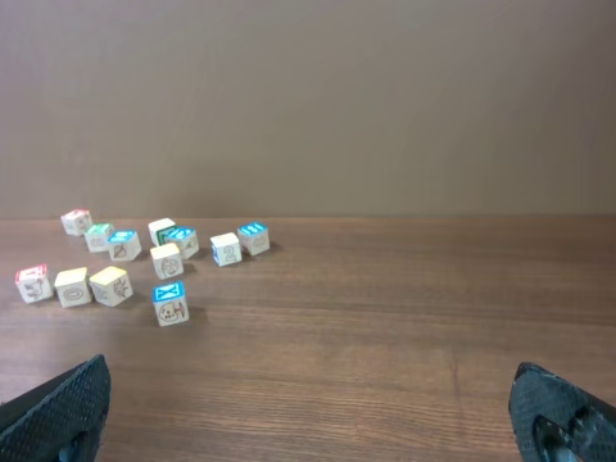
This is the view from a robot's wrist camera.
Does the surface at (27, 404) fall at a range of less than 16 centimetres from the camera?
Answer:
Yes.
